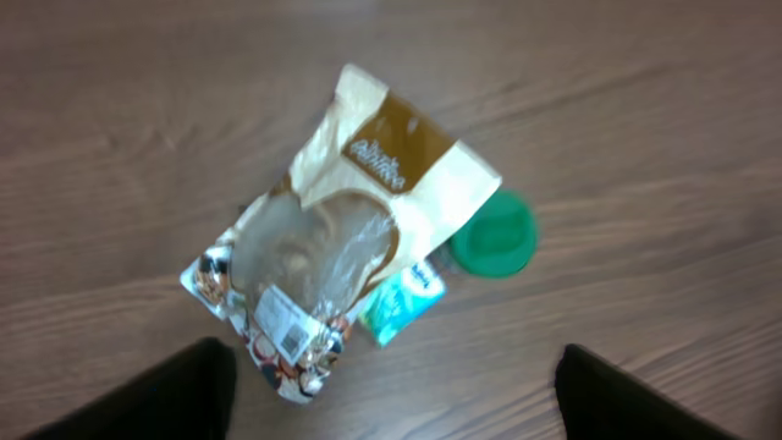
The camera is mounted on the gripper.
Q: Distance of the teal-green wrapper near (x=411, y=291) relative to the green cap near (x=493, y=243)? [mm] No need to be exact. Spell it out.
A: Eighty-two millimetres
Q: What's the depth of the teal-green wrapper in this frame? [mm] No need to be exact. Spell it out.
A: Three hundred twenty-four millimetres
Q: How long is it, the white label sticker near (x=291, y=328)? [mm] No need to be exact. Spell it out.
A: Forty-eight millimetres
